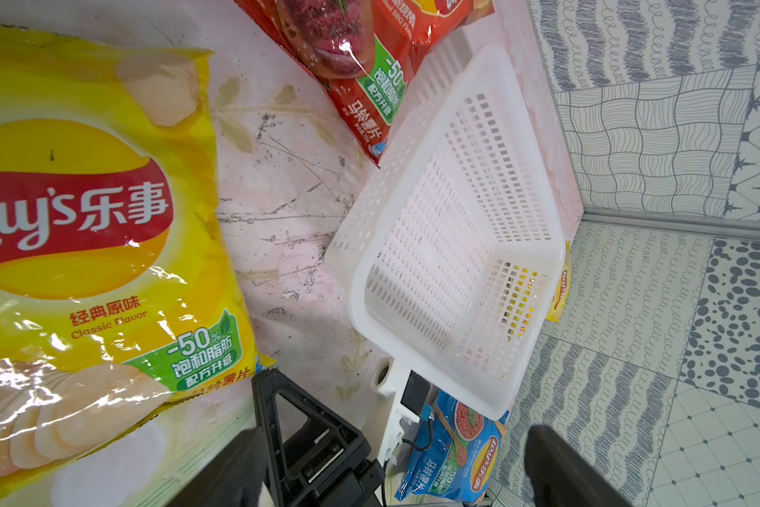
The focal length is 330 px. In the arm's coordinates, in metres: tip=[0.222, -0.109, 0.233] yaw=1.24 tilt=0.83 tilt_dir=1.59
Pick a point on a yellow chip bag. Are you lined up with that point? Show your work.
Yellow chip bag: pixel (92, 318)
Going straight down, the gripper lands at: (215, 311)
Error right in the picture ≈ -0.055 m
Error up in the picture ≈ 0.012 m (measured parallel to the ground, though from here the point appears below the landing spot)
Picture right, in the arm's axes = (cos(yaw), sin(yaw)) = (cos(1.24), sin(1.24)) = (0.325, 0.946)
Picture up, in the arm's axes = (-sin(yaw), cos(yaw)) = (-0.946, 0.325)
Move = error right * picture right + error up * picture up = -0.055 * (0.325, 0.946) + 0.012 * (-0.946, 0.325) = (-0.029, -0.048) m
Goal = tip + move = (0.222, -0.109) + (-0.029, -0.048) = (0.193, -0.157) m
Distance to move = sqrt((-0.029)^2 + (-0.048)^2) = 0.056 m
Lined up (within 0.02 m)? 0.056 >= 0.02, so no
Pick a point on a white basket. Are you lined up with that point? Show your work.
White basket: pixel (448, 247)
Going straight down, the gripper lands at: (215, 311)
Error right in the picture ≈ 0.313 m
Error up in the picture ≈ -0.008 m (measured parallel to the ground, though from here the point appears above the landing spot)
Picture right, in the arm's axes = (cos(yaw), sin(yaw)) = (cos(1.24), sin(1.24)) = (0.325, 0.946)
Picture up, in the arm's axes = (-sin(yaw), cos(yaw)) = (-0.946, 0.325)
Move = error right * picture right + error up * picture up = 0.313 * (0.325, 0.946) + (-0.008) * (-0.946, 0.325) = (0.109, 0.293) m
Goal = tip + move = (0.222, -0.109) + (0.109, 0.293) = (0.331, 0.184) m
Distance to move = sqrt(0.109^2 + 0.293^2) = 0.313 m
Lined up (within 0.02 m)? 0.313 >= 0.02, so no
